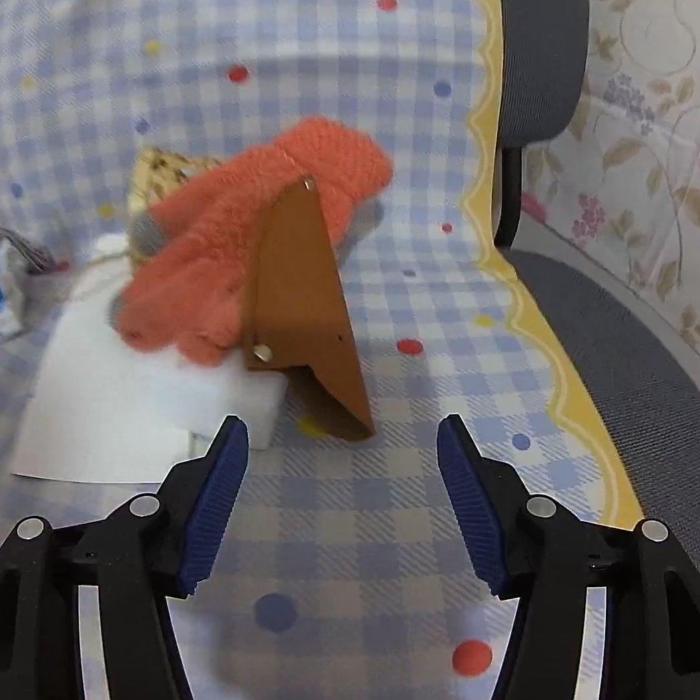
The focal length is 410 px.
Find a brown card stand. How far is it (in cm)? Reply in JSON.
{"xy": [311, 309], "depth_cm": 18.4}
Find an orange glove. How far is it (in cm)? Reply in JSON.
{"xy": [257, 222], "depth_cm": 20.8}
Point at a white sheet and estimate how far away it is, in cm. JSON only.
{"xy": [91, 429], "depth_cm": 16.4}
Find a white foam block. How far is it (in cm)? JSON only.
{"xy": [204, 396], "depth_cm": 16.5}
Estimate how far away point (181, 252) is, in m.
0.200
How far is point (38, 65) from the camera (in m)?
0.209
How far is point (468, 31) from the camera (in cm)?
25.8
